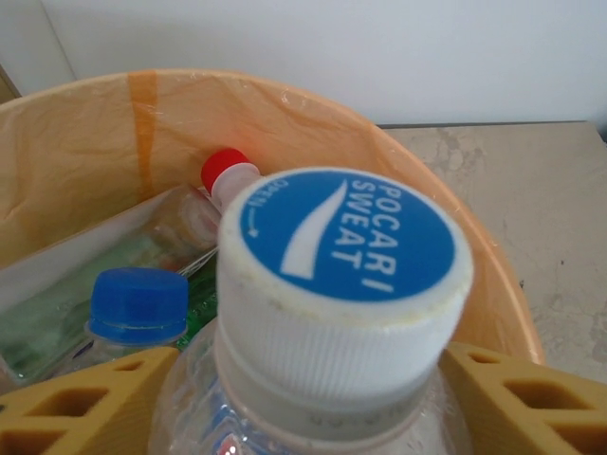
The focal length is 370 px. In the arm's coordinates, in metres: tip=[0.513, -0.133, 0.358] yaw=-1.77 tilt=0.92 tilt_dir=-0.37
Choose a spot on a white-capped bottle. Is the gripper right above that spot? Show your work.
White-capped bottle: pixel (341, 257)
Spot straight below the gripper: (302, 359)
Error right in the picture ≈ -0.004 m
Error up in the picture ≈ 0.013 m
Picture right, in the arm's axes = (cos(yaw), sin(yaw)) = (cos(-1.77), sin(-1.77)) = (-0.198, -0.980)
Picture up, in the arm's axes = (-sin(yaw), cos(yaw)) = (0.980, -0.198)
Move = error right * picture right + error up * picture up = -0.004 * (-0.198, -0.980) + 0.013 * (0.980, -0.198) = (0.014, 0.001) m
Target = tip + move = (0.513, -0.133) + (0.014, 0.001) = (0.527, -0.132) m
Distance to move = sqrt(0.014^2 + 0.001^2) = 0.014 m
Lined up (within 0.02 m)? 0.014 < 0.02, so yes
